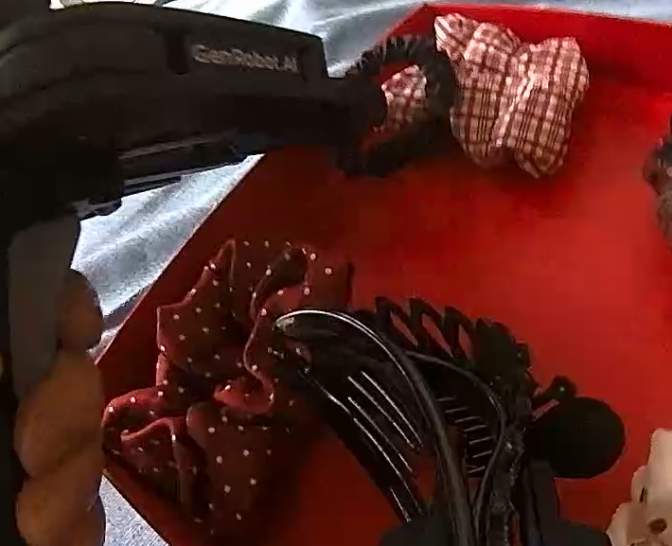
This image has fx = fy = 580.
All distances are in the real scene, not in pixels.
Q1. Please determine how far apart the spot at pixel (276, 188) and the spot at pixel (565, 146) are.
A1. That's roughly 4.3 inches.

Q2. Depth reading at the spot at pixel (276, 188)?
A2. It's 9.0 inches away.

Q3. what depth is the spot at pixel (43, 544) at
A3. Estimated at 4.3 inches.

Q4. How far from the camera would you say the spot at pixel (552, 273) is?
A4. About 6.9 inches.

Q5. What depth does the camera see the spot at pixel (82, 376) at?
A5. About 5.0 inches.

